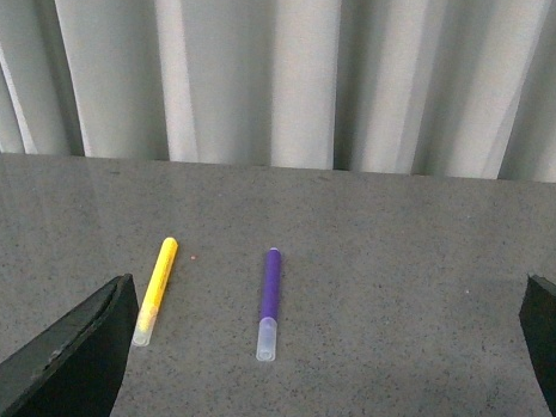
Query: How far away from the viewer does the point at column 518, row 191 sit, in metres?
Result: Approx. 0.647 metres
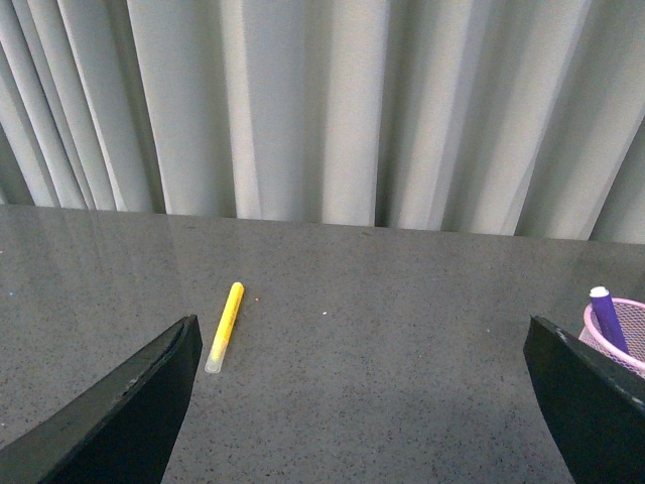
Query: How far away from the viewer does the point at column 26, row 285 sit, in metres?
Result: Approx. 0.503 metres
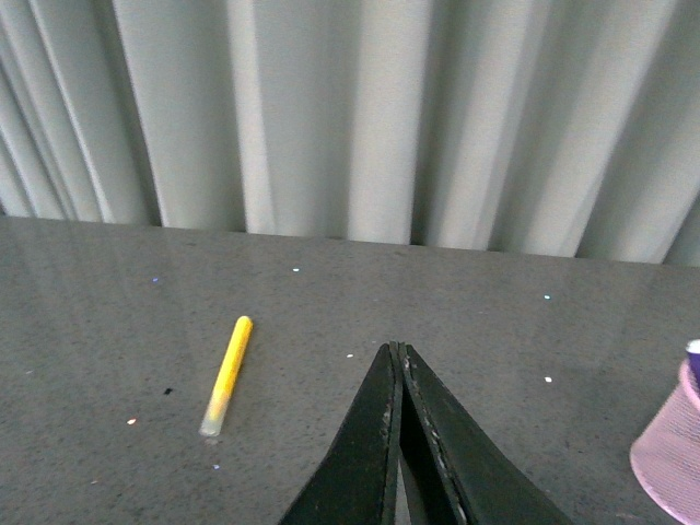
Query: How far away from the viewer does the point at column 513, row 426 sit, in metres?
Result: Approx. 0.372 metres
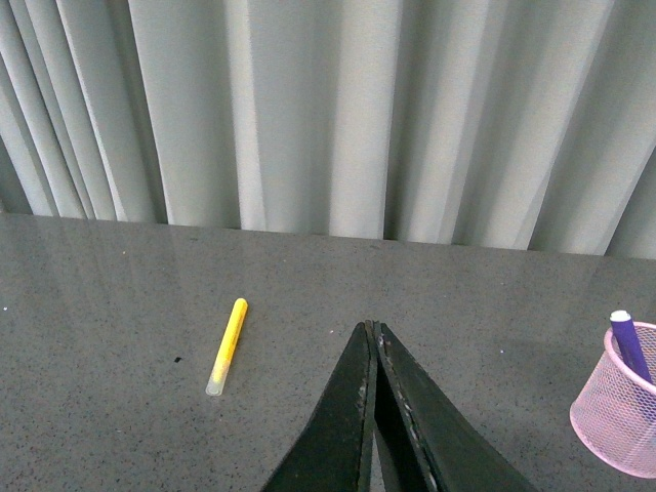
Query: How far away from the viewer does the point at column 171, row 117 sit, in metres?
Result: Approx. 0.565 metres
